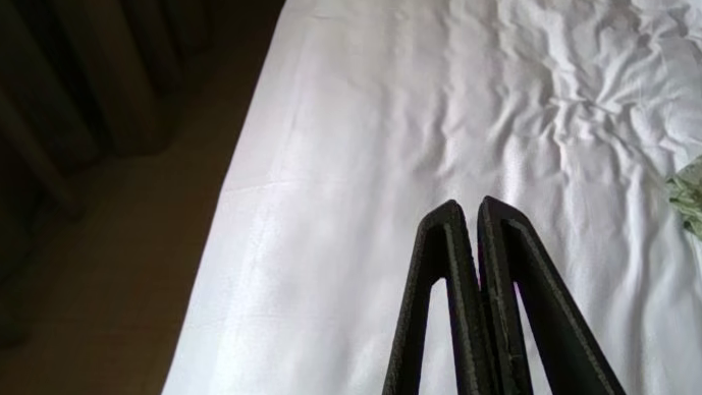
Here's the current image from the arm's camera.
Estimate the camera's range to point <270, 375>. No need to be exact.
Somewhere near 56 centimetres.
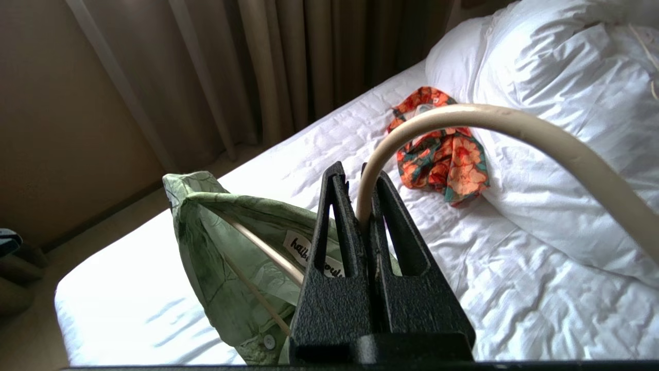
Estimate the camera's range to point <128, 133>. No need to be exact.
Somewhere near 152 centimetres.
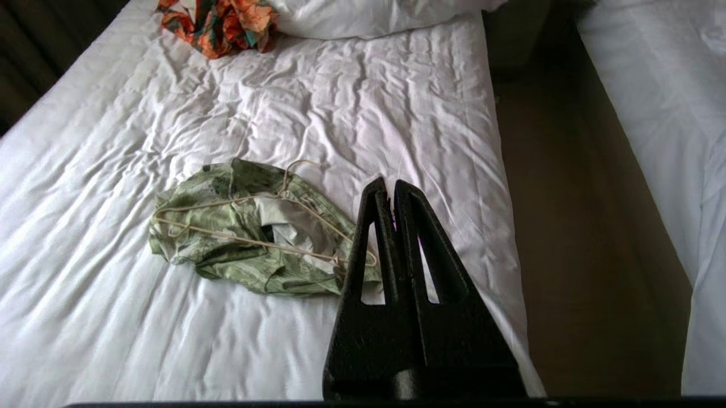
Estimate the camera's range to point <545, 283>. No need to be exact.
Somewhere near 131 centimetres.
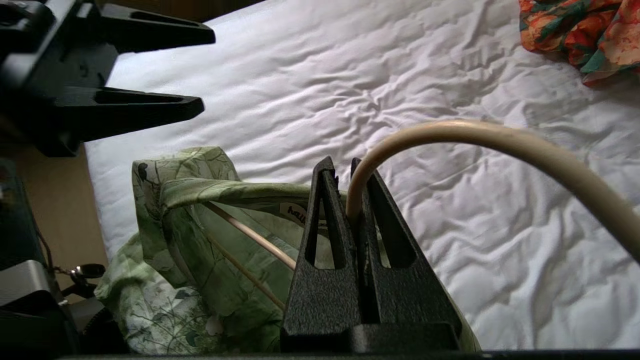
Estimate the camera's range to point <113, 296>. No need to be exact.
Somewhere near 50 centimetres.
